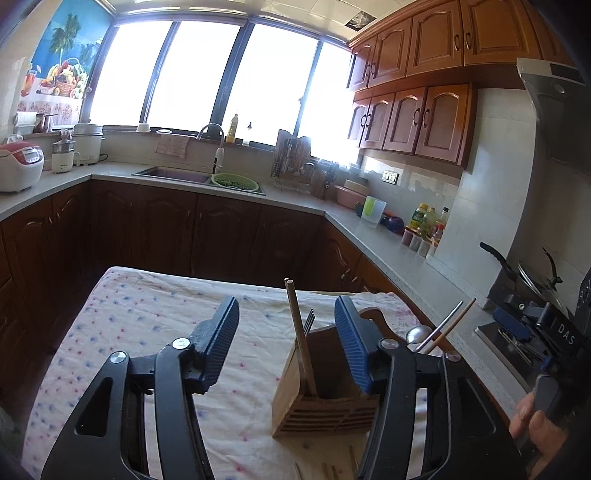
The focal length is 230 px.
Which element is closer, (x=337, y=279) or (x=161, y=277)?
(x=161, y=277)

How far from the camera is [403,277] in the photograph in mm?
652

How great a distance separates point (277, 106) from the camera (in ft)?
5.42

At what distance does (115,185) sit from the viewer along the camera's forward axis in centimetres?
97.9

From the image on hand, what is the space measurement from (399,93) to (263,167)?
3.613 ft

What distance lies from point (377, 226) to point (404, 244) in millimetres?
262

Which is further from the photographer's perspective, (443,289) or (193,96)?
(193,96)

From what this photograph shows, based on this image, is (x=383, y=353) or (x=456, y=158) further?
(x=456, y=158)

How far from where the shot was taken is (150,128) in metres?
1.43

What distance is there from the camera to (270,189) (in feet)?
4.80

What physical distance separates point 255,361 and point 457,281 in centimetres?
82.6

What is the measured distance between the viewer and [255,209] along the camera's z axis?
1.21m

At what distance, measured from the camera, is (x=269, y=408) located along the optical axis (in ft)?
0.83

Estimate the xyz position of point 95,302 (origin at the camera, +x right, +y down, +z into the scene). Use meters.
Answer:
(-0.353, 0.112, 0.307)

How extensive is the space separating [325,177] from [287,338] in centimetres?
139.7

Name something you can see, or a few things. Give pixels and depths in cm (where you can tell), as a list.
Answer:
- wooden utensil holder [325, 410]: 17.9 cm
- wooden chopstick [299, 332]
- rice cooker [18, 162]
- spoon [417, 334]: 23.3 cm
- cloth-covered table [147, 325]: 32.0 cm
- sink [173, 173]

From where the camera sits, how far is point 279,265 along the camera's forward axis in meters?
1.38

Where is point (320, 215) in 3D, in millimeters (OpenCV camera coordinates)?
(204, -158, 1292)
